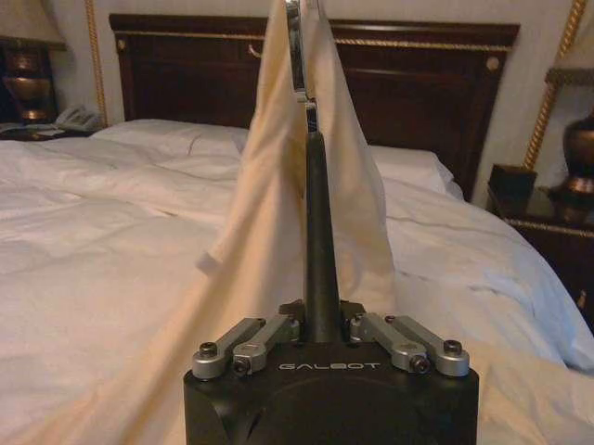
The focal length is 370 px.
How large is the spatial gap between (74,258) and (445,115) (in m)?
1.51

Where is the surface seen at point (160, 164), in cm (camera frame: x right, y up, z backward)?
(-42.4, 19.0, -111.7)

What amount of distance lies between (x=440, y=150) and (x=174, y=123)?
1337 millimetres

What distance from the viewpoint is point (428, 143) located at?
5.472 ft

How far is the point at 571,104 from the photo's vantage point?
1.45 meters

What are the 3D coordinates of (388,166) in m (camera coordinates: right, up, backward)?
(0.326, 0.219, -1.328)

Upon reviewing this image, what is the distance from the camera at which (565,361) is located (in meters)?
0.68

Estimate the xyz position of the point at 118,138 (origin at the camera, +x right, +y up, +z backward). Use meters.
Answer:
(-0.837, 0.410, -1.691)

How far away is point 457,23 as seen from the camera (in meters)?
1.48

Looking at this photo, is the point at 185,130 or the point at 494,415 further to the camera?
the point at 185,130

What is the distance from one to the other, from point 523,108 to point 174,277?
1583 mm

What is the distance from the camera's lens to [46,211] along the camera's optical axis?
0.88 meters

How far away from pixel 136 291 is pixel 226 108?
1.52 metres

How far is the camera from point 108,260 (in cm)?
67.1

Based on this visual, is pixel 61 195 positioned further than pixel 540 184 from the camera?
No

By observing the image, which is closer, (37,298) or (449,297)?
(37,298)

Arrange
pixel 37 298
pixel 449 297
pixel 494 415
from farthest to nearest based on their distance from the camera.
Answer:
pixel 449 297 > pixel 37 298 > pixel 494 415

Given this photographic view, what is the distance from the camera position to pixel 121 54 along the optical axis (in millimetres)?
1979

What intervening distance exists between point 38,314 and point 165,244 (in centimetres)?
26.6

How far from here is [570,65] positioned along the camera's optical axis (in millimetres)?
1304

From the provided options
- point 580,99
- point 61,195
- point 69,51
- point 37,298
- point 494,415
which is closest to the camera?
point 494,415

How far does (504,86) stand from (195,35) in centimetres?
146.3

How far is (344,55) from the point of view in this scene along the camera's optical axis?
1638mm
